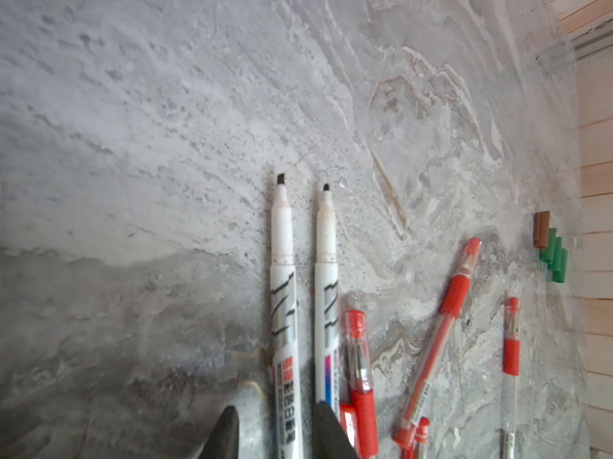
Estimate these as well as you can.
- am i left of the red pen at (x=363, y=402)
Format: JSON
- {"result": true}
- In this picture, how far from the camera is the red pen at (x=363, y=402)? Use mm. Format: JSON
- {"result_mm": 130}
